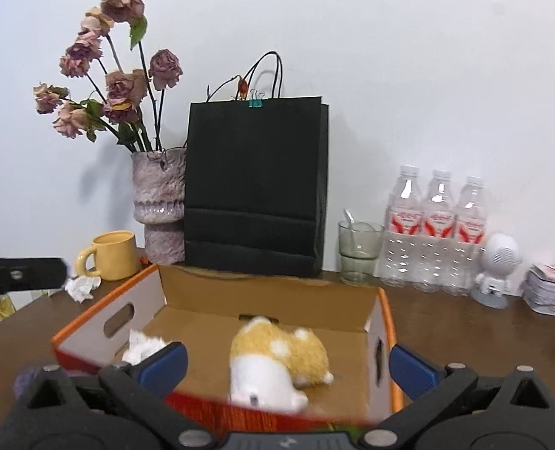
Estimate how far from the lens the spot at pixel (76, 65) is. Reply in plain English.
From the viewpoint of this photo, the spot at pixel (76, 65) is 47.7 centimeters away.
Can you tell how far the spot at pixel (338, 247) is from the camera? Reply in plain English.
The spot at pixel (338, 247) is at a depth of 61.4 centimeters.
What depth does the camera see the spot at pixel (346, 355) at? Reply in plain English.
The camera is separated from the spot at pixel (346, 355) by 35.5 centimeters.
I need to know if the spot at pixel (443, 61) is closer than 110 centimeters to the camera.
Yep.
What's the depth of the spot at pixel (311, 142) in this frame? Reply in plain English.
Seen from the camera, the spot at pixel (311, 142) lies at a depth of 47.7 centimeters.
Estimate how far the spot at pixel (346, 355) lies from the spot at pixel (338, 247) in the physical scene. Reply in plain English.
The spot at pixel (338, 247) and the spot at pixel (346, 355) are 28.6 centimeters apart.
